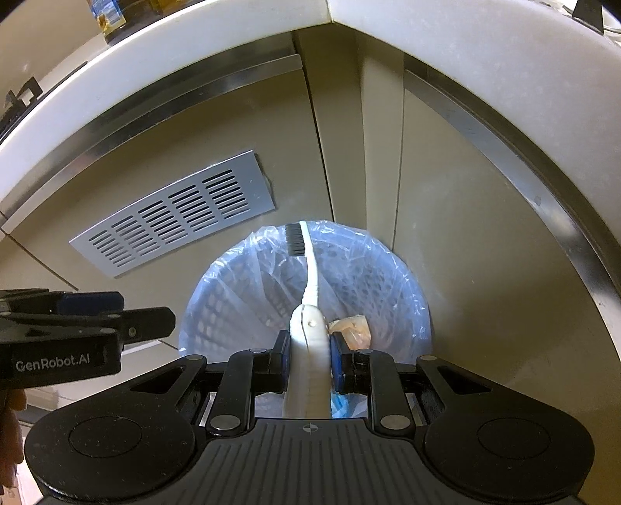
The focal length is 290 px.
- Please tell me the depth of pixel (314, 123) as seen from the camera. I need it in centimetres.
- 23.3cm, roughly.
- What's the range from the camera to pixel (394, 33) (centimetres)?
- Somewhere near 9.1cm.
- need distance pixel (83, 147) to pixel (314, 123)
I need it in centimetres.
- approx 20.3cm
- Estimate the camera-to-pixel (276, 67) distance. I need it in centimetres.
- Its depth is about 17.9cm.
